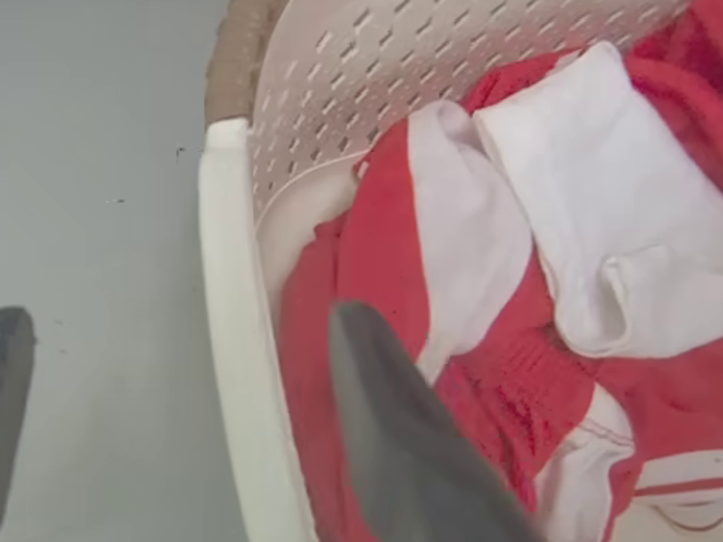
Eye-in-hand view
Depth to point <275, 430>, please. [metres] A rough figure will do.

0.14 metres or so.

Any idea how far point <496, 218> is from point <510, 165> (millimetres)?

About 18 millimetres, straight-line.

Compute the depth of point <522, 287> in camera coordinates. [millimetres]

I'd say 266 millimetres.

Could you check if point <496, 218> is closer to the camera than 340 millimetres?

Yes

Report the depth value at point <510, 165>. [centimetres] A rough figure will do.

Maybe 26 centimetres.

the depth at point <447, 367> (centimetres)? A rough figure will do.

26 centimetres.

